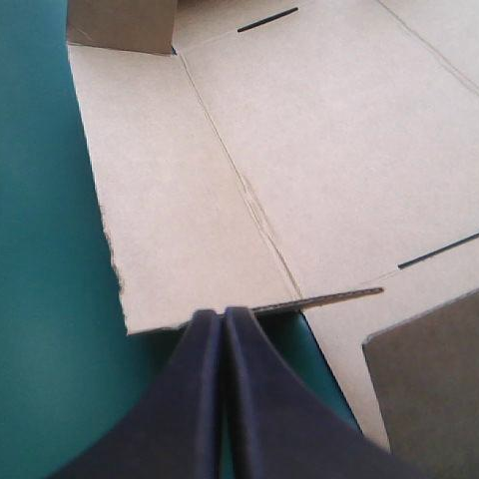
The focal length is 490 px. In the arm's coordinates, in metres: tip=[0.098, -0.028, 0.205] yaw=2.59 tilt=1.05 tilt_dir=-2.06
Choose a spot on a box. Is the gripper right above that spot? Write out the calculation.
Box: at (299, 150)
Spot straight below the gripper: (261, 472)
Offset right in the image ≈ 0.045 m
Offset up in the image ≈ 0.203 m
Image right, in the arm's axes = (cos(yaw), sin(yaw)) = (cos(2.59), sin(2.59)) = (-0.852, 0.524)
Image up, in the arm's axes = (-sin(yaw), cos(yaw)) = (-0.524, -0.852)
Move = offset right × image right + offset up × image up = 0.045 × (-0.852, 0.524) + 0.203 × (-0.524, -0.852) = (-0.145, -0.149) m
Goal = tip + move = (0.098, -0.028) + (-0.145, -0.149) = (-0.047, -0.177) m
Distance to move = √((-0.145)² + (-0.149)²) = 0.208 m
Lined up (within 0.02 m)? 0.208 ≥ 0.02, so no
